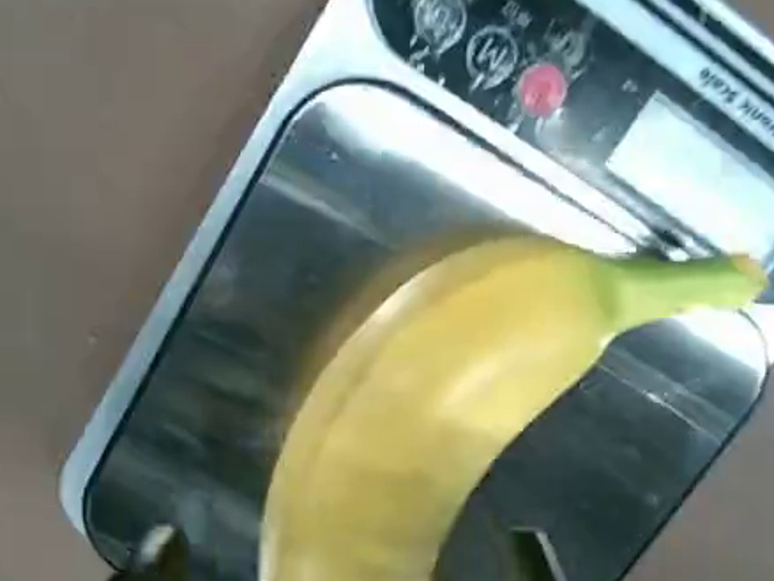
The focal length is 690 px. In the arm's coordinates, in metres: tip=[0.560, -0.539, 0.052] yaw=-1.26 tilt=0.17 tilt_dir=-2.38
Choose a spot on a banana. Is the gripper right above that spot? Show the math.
Banana: at (400, 477)
Spot straight below the gripper: (348, 549)
Error right in the image ≈ 0.011 m
Error up in the image ≈ 0.018 m
Image right, in the arm's axes = (cos(yaw), sin(yaw)) = (cos(-1.26), sin(-1.26)) = (0.306, -0.952)
Image up, in the arm's axes = (-sin(yaw), cos(yaw)) = (0.952, 0.306)
Move = error right * image right + error up * image up = 0.011 * (0.306, -0.952) + 0.018 * (0.952, 0.306) = (0.021, -0.005) m
Goal = tip + move = (0.560, -0.539) + (0.021, -0.005) = (0.581, -0.544) m
Length of the move = sqrt(0.021^2 + (-0.005)^2) = 0.022 m
Lined up (within 0.02 m)? 0.022 >= 0.02, so no
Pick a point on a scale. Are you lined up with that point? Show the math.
Scale: at (258, 336)
Spot straight below the gripper: (348, 549)
Error right in the image ≈ -0.021 m
Error up in the image ≈ 0.042 m
Image right, in the arm's axes = (cos(yaw), sin(yaw)) = (cos(-1.26), sin(-1.26)) = (0.306, -0.952)
Image up, in the arm's axes = (-sin(yaw), cos(yaw)) = (0.952, 0.306)
Move = error right * image right + error up * image up = -0.021 * (0.306, -0.952) + 0.042 * (0.952, 0.306) = (0.034, 0.033) m
Goal = tip + move = (0.560, -0.539) + (0.034, 0.033) = (0.594, -0.506) m
Length of the move = sqrt(0.034^2 + 0.033^2) = 0.047 m
Lined up (within 0.02 m)? 0.047 >= 0.02, so no
